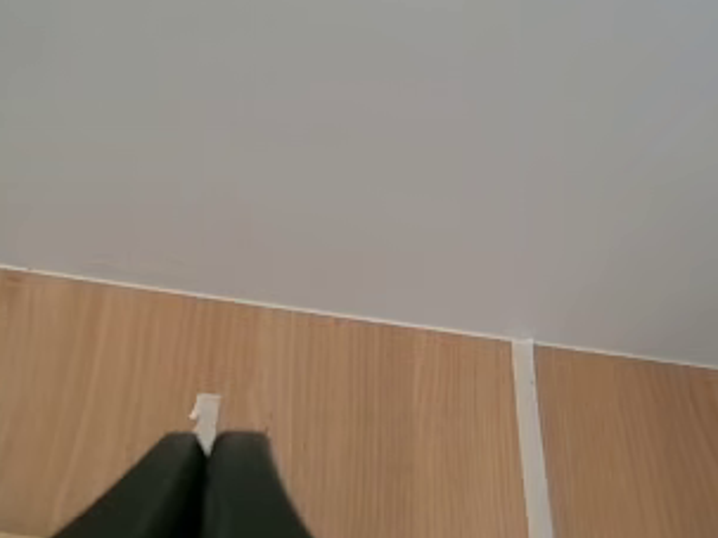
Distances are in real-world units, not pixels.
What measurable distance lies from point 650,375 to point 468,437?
115 mm

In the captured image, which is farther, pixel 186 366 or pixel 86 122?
pixel 186 366

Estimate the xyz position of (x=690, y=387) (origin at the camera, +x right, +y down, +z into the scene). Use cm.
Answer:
(17.9, 6.4, 50.8)

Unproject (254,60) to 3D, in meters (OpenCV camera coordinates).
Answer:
(-0.041, -0.082, 0.355)

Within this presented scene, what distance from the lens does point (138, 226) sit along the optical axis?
0.45 m

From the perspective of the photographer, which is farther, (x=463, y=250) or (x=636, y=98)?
(x=463, y=250)

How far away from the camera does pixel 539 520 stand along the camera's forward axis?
1.458 ft

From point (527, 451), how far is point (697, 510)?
8.7 centimetres

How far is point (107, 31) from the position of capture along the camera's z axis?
0.35 metres

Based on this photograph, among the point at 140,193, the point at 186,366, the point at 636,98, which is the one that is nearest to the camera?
the point at 636,98

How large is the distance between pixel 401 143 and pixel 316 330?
0.454 ft

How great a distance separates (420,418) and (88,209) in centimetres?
19.4

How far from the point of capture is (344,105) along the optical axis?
0.37 metres

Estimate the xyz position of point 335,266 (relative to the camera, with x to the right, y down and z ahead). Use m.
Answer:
(-0.012, -0.002, 0.462)

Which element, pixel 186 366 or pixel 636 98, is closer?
pixel 636 98

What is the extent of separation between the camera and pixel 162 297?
1.590ft

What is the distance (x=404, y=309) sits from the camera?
0.49 m

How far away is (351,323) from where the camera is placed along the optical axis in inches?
19.55

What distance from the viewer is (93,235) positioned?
0.45 meters

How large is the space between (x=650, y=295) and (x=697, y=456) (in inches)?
3.46

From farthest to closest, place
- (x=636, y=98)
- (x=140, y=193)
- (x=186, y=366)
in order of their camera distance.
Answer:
(x=186, y=366) > (x=140, y=193) > (x=636, y=98)

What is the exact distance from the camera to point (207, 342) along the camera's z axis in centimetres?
47.3

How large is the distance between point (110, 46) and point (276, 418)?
198mm
